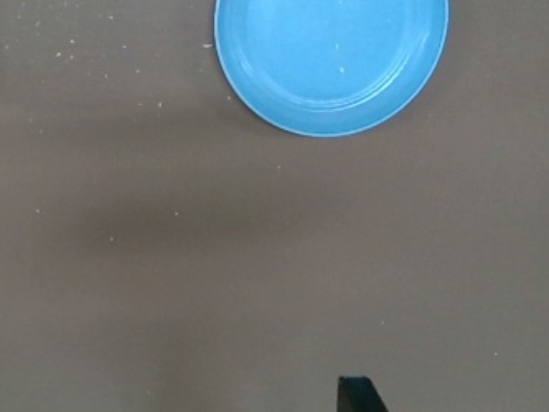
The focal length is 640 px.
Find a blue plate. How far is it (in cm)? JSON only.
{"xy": [330, 5], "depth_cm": 55.3}
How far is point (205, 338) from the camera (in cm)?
65.3
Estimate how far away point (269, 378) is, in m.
0.667
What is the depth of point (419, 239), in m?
0.622
